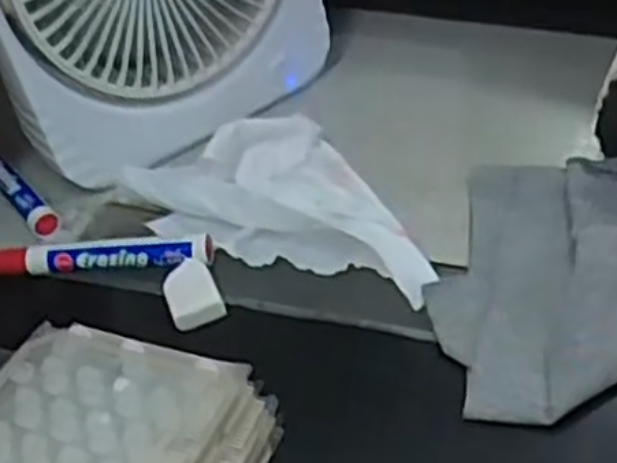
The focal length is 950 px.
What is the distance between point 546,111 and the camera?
57.3cm

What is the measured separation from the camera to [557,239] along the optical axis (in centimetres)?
46.3

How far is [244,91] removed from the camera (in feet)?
1.926

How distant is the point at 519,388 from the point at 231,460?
0.123 m

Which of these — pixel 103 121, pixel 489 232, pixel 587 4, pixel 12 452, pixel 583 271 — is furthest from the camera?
pixel 587 4

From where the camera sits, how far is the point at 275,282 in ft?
1.576

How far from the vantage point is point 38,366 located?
412 millimetres

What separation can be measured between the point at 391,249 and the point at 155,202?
147 millimetres

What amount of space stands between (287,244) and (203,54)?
0.453ft

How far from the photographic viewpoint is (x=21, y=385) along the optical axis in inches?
15.88

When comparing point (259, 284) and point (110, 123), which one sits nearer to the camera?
point (259, 284)

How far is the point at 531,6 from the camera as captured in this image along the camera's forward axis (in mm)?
621

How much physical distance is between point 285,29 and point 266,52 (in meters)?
0.019

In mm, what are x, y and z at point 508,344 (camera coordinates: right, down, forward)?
(88, 49, 416)

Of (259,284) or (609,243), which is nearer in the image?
(609,243)

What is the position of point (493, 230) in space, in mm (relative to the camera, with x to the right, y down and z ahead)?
(93, 0, 480)

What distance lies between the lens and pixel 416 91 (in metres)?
0.605

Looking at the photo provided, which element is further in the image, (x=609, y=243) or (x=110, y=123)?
(x=110, y=123)

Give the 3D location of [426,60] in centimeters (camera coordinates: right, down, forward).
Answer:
(7.8, -11.3, 63.8)

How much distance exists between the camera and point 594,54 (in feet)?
2.029

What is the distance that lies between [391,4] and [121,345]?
36.6 centimetres

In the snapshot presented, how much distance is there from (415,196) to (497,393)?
162mm

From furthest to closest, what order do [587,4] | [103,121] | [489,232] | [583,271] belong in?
[587,4], [103,121], [489,232], [583,271]
